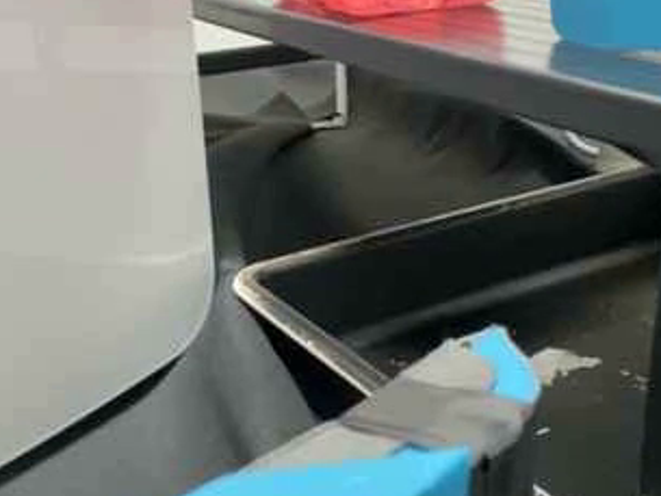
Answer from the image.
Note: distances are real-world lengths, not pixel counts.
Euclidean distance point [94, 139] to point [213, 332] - 9.3 centimeters
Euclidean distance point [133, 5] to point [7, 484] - 16.5 centimeters
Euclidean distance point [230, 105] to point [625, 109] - 60.4 centimeters
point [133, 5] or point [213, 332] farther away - point [213, 332]
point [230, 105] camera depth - 78.6 centimeters
